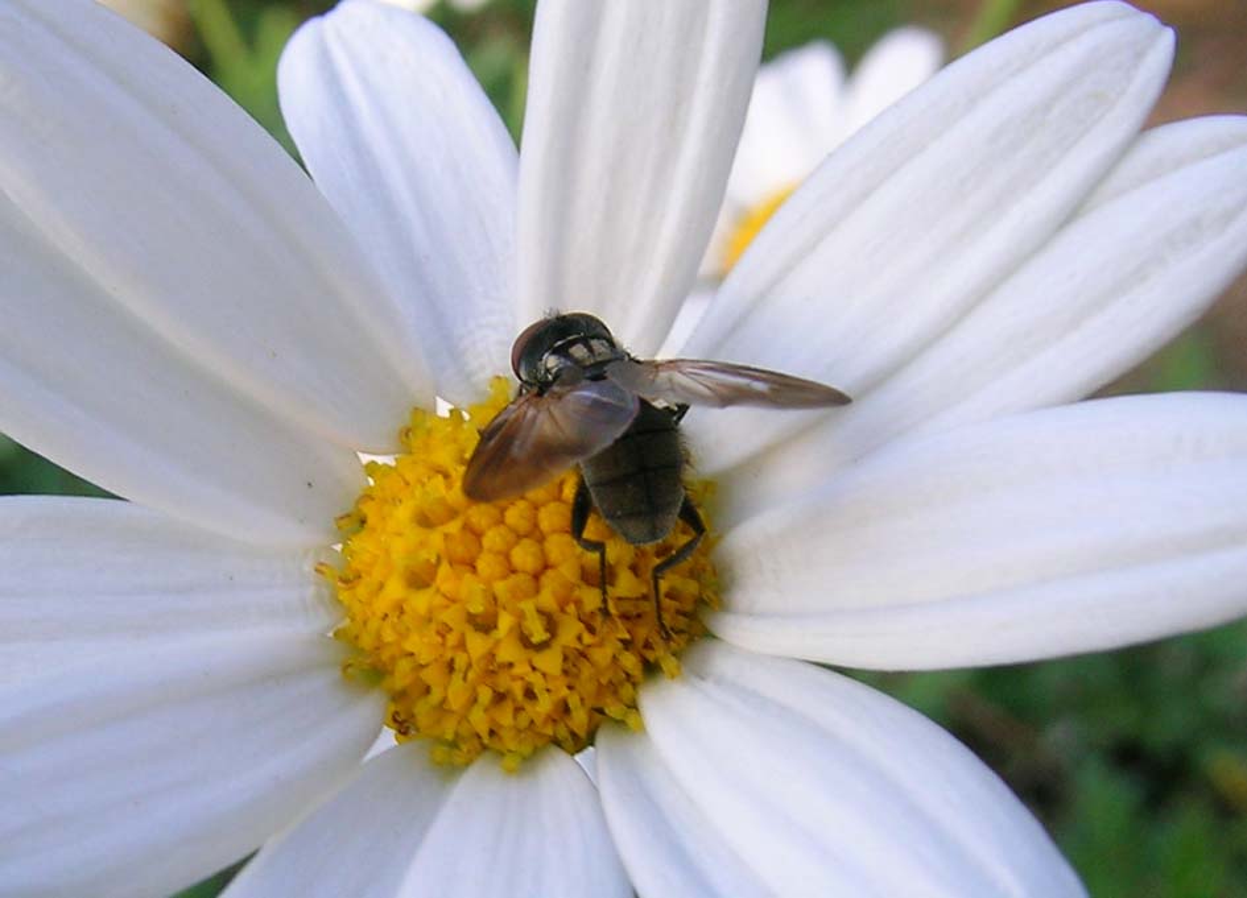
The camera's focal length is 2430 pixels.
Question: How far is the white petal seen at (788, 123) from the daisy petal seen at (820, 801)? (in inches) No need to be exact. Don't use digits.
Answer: Three inches

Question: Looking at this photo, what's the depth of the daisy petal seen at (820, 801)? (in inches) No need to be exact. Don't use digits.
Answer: Three inches

